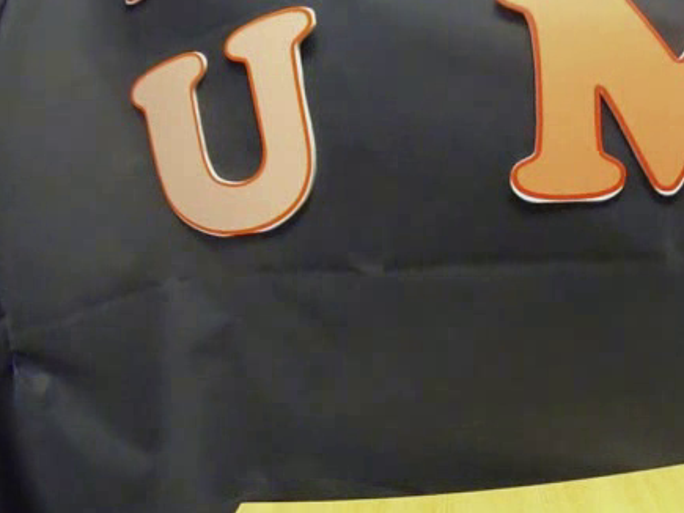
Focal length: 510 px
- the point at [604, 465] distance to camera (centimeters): 53.4
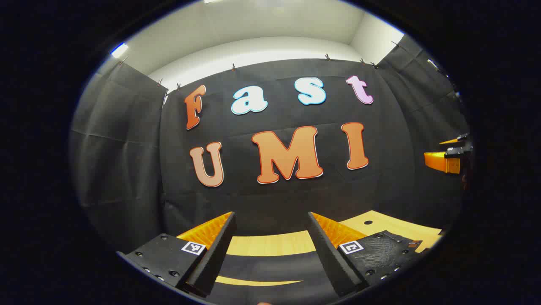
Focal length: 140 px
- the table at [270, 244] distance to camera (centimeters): 56.5
